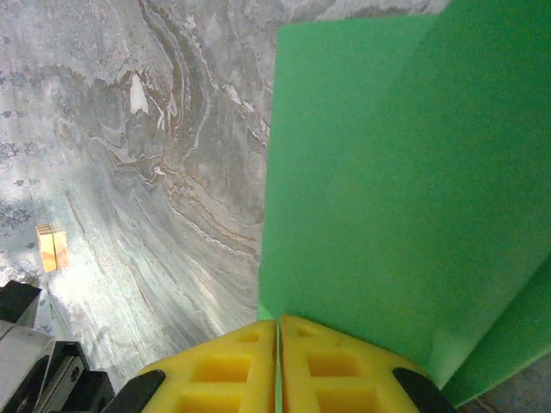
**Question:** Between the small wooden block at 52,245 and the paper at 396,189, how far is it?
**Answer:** It comes to 52.0 centimeters.

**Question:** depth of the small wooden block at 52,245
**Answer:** It's 45.9 centimeters away.

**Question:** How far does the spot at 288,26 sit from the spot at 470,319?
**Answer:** I get 7.2 centimeters.

